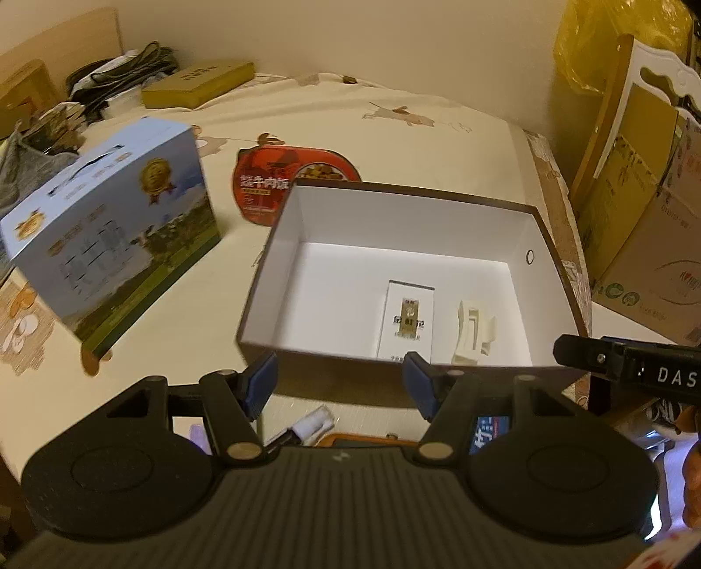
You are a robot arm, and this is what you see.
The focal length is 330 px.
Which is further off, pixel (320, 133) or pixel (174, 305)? pixel (320, 133)
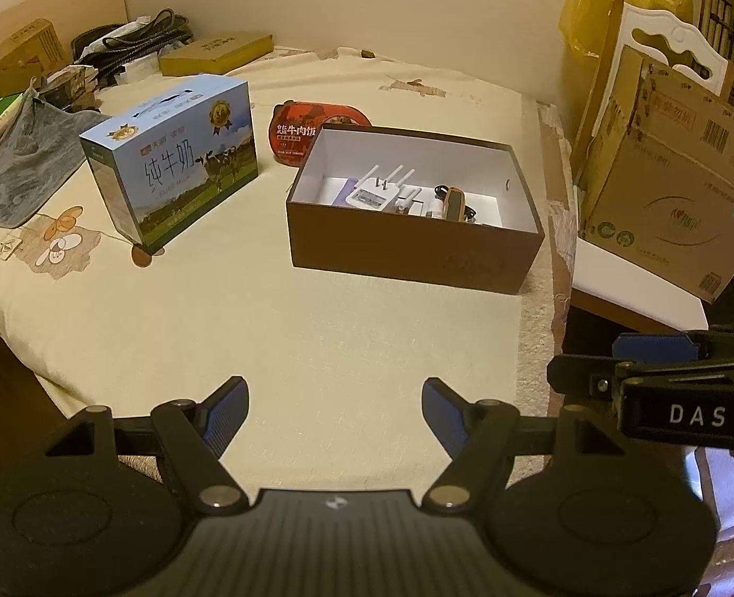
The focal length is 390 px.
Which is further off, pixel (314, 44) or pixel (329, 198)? pixel (314, 44)
